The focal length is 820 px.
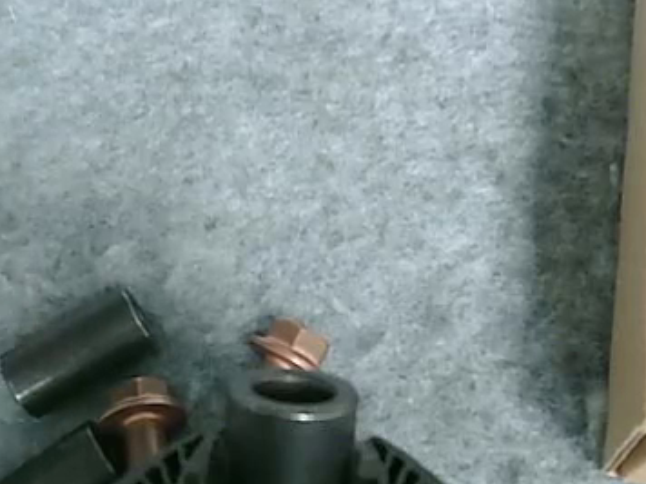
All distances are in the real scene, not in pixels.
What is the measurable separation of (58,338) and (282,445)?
0.095 metres

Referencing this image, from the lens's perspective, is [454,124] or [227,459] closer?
[227,459]

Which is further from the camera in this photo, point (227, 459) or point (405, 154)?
point (405, 154)

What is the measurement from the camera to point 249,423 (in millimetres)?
118

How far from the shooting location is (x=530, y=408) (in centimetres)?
18.5

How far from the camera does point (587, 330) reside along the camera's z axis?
192mm

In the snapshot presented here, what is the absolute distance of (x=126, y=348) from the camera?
0.194 m

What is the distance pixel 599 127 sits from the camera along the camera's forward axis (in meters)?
0.218

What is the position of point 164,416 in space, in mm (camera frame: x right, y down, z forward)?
(-36, 40, 184)

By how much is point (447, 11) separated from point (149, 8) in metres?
0.090

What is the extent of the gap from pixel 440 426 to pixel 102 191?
0.113 m

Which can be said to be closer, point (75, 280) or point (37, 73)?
point (75, 280)

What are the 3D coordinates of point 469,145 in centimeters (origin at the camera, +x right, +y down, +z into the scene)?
(3.9, -2.6, 22.0)

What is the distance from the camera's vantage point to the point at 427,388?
19.0cm

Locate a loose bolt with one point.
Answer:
[142, 403]

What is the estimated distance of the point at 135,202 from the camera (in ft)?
0.738

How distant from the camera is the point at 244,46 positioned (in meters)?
0.246

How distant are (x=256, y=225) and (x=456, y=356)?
63 mm
